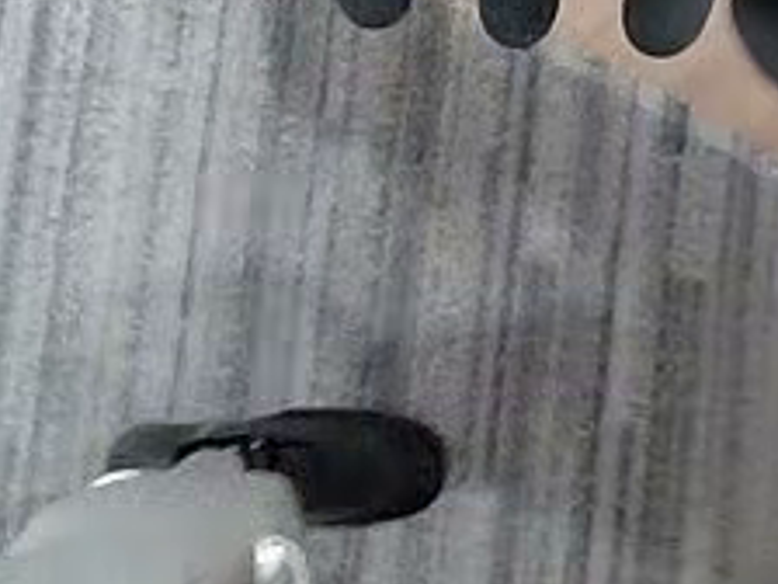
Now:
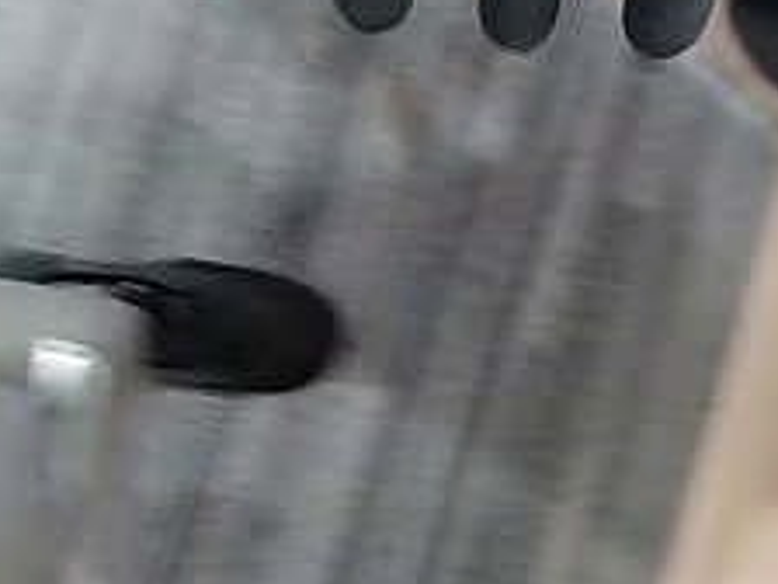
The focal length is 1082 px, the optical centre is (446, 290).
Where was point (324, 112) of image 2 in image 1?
[392, 250]
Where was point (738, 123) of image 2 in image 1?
[772, 185]
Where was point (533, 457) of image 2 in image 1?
[646, 530]
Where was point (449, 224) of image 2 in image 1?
[529, 323]
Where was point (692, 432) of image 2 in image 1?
out of view
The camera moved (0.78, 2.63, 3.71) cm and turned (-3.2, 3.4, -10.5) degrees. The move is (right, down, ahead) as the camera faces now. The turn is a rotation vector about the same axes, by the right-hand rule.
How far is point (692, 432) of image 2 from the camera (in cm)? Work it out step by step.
In image 1: out of view, so can't triangulate
Depth ≈ 65.0 cm
